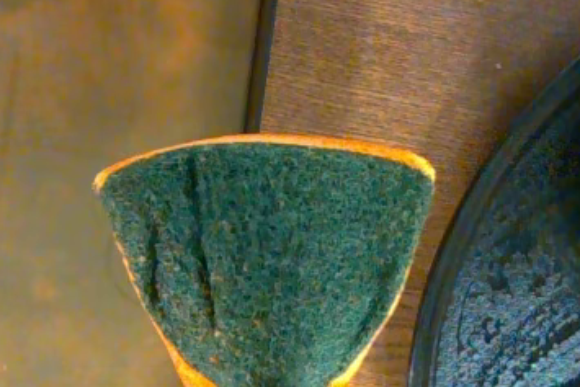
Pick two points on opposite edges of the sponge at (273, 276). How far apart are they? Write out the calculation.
Physical size ≈ 5.1 cm
Edges: (151, 315), (421, 231)
Size in the image = √((421 − 151)² + (315 − 231)²) = 283 px
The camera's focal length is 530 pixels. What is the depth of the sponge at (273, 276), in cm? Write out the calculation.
Depth = focal length × physical size / size in the image = 530 × 5.1 / 283 = 9.6 cm
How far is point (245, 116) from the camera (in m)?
0.22
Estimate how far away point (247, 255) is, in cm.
8.8
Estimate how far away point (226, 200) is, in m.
0.09
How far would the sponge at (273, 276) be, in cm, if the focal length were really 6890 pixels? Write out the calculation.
Depth = focal length × physical size / size in the image = 6890 × 5.1 / 283 = 124.2 cm
